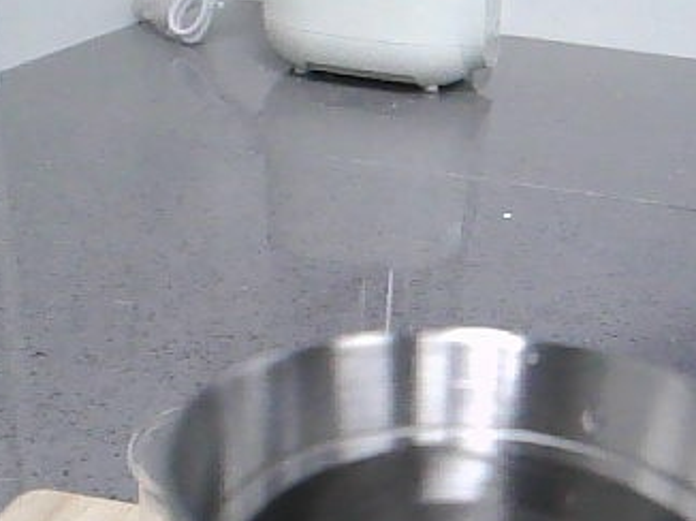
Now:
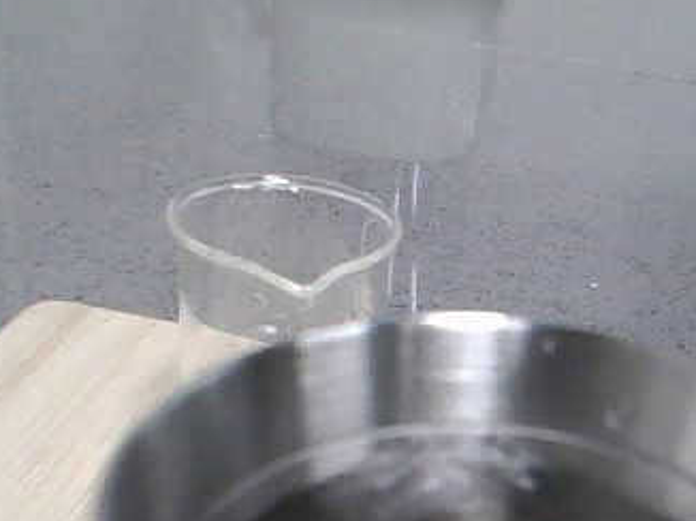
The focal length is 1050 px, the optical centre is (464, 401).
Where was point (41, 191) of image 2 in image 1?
[37, 359]
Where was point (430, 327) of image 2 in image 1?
moved
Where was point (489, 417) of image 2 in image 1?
moved
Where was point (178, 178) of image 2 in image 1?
[163, 338]
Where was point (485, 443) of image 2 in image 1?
moved
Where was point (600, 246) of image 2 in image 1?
hidden
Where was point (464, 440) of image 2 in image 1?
moved
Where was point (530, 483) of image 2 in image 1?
moved
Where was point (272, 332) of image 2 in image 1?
out of view
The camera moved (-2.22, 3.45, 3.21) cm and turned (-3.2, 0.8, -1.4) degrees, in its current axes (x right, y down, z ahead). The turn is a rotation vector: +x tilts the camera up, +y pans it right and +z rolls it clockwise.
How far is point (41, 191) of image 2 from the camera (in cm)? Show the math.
Same point in image 1: (37, 359)
Lens distortion: small
With the camera's turn undone = (37, 359) rotated by (3.2, -0.8, 1.4) degrees = (20, 289)
Disparity in y = 289 - 191 = 98 px
Pixels from centre = 289 - 401 = -112 px
Depth = (focal length * move down - pixels from centre * move ahead) / disparity = (1050 * 3.45 - (-112) * 3.21) / 98 = (3622.5 - (-359.52)) / 98 = 3982.02 / 98 = 40.6 cm
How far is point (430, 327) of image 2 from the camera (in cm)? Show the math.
Same point in image 1: it moved, so can't triangulate
Depth by eye ~ 11.4 cm
